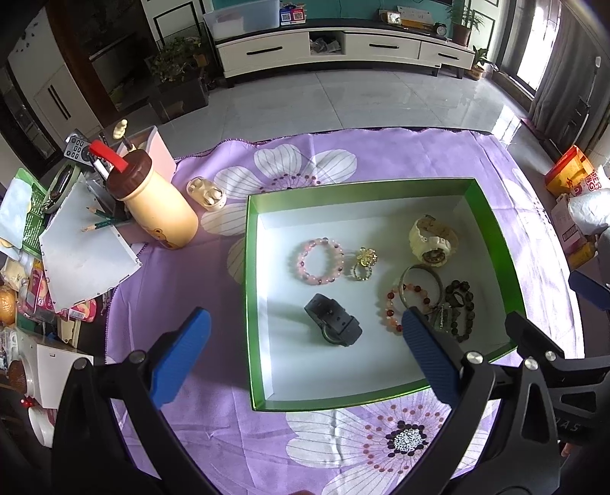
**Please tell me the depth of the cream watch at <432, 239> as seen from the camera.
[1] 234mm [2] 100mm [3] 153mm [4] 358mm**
1

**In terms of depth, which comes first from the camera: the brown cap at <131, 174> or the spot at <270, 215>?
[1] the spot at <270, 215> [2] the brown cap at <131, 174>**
2

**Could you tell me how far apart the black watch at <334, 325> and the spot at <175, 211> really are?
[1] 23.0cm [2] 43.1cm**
1

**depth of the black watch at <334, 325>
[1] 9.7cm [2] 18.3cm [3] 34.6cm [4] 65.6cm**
2

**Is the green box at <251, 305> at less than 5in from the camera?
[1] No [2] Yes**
1

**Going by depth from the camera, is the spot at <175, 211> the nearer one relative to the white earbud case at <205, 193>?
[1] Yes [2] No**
1

